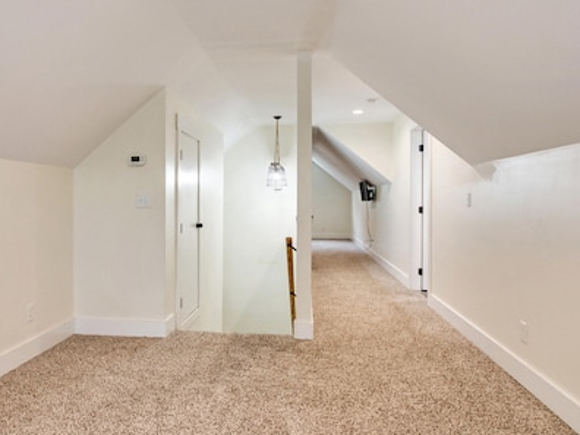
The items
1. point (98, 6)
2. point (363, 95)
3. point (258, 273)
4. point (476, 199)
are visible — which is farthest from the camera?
point (258, 273)

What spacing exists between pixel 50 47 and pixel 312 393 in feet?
7.74

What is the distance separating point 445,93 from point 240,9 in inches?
53.6

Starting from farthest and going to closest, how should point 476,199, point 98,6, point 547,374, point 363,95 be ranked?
point 363,95, point 476,199, point 547,374, point 98,6

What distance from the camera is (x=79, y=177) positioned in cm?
303

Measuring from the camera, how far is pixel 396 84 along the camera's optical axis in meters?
2.79

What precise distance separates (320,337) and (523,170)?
187 centimetres

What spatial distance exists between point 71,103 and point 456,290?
3.43 m

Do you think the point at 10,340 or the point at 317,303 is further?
the point at 317,303

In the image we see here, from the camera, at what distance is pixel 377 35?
7.78 ft

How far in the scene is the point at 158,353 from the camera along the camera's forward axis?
2.74 m

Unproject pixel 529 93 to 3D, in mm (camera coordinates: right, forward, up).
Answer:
(1044, 1806, 551)

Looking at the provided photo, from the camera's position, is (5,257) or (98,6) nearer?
(98,6)

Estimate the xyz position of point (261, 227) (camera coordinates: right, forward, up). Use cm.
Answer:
(-50, 628, -17)

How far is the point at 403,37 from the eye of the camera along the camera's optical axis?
2.16 metres

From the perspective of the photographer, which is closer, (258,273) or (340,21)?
(340,21)

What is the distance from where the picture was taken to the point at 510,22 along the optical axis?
1.50 m

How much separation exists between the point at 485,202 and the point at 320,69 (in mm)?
1819

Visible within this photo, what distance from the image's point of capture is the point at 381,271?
6250mm

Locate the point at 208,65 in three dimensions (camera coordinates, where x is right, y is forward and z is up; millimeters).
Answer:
(-728, 3292, 1339)

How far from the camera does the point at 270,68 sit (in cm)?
353

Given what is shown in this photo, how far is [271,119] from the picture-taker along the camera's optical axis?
5.76 metres

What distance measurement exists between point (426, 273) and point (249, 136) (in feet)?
11.2
